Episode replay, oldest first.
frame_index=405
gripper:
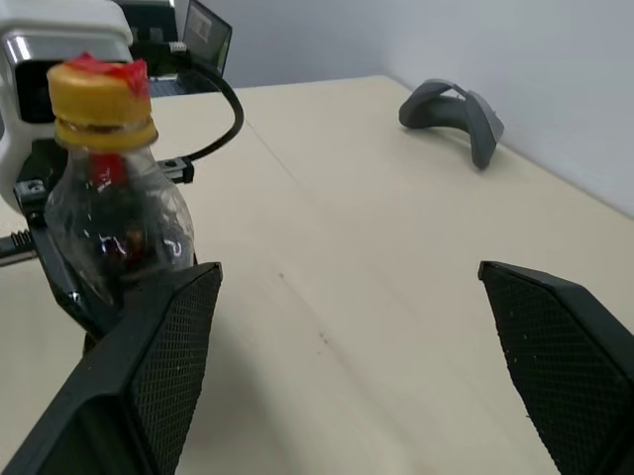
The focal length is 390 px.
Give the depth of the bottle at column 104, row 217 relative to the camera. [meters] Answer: 0.139 metres
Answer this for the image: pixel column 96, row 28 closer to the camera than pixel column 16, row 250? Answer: yes
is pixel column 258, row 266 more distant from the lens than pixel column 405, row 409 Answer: yes
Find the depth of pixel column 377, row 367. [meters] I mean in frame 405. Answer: 0.304 metres
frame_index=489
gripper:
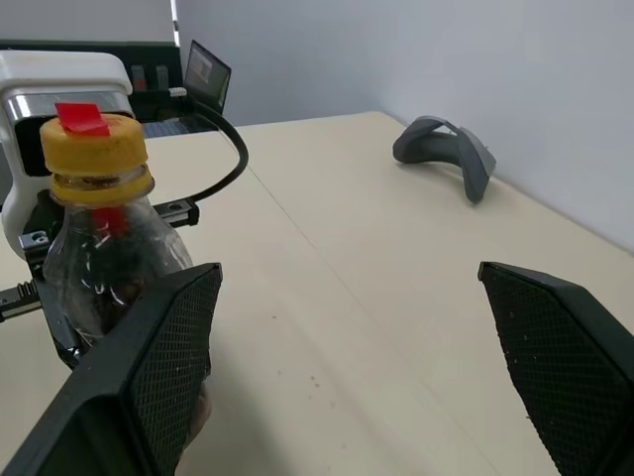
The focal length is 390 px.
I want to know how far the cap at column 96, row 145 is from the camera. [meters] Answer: 0.120 metres
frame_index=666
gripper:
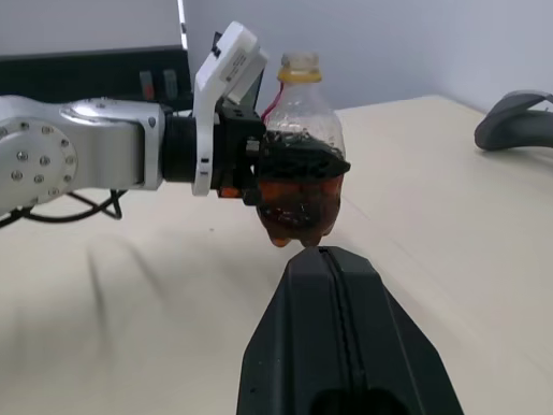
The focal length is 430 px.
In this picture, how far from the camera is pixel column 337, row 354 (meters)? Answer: 0.063 metres
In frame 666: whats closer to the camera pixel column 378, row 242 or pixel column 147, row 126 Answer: pixel column 147, row 126
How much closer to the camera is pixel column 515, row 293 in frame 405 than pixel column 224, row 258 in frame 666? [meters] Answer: 0.302 metres
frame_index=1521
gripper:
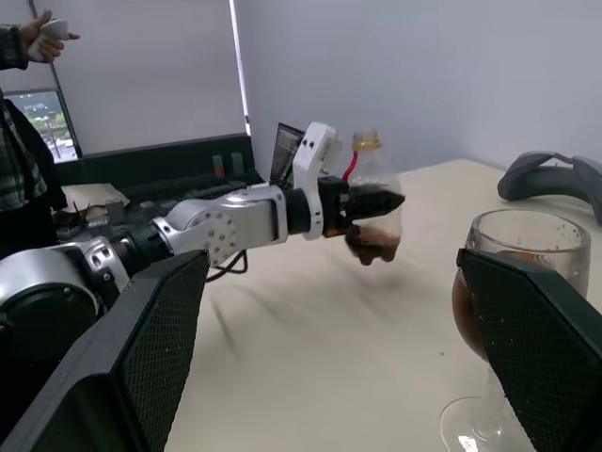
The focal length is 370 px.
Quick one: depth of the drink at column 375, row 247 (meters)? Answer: 0.425 metres
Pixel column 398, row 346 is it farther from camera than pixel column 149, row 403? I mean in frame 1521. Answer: yes
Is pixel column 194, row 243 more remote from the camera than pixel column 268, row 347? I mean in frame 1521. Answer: no
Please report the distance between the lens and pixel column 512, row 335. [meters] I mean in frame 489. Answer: 0.088 metres
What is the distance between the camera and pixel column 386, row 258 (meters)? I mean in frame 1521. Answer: 0.436 metres
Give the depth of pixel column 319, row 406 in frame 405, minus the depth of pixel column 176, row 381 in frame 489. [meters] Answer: 0.204 metres
